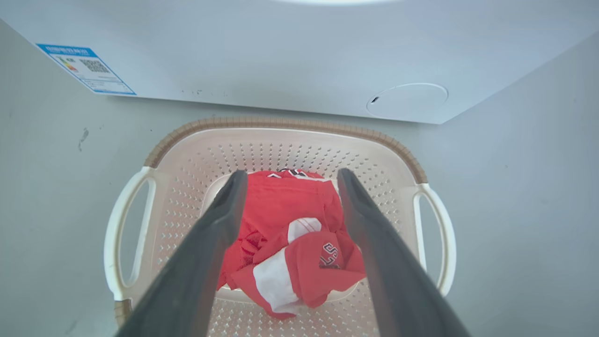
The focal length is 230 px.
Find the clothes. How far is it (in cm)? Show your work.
Location: (290, 211)
Opposite edges: (279, 319), (320, 176)
Apparent size = √((320 - 279)² + (319 - 176)²) = 149 px
Real size ≈ 19.1 cm
Depth = focal length × real size / apparent size = 230 × 19.1 / 149 = 29.5 cm
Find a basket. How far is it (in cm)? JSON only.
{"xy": [281, 122], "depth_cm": 25.9}
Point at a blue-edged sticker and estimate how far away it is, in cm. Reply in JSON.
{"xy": [86, 69], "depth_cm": 31.9}
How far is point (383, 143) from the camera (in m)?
0.269
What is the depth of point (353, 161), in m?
0.318
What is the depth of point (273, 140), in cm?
28.6
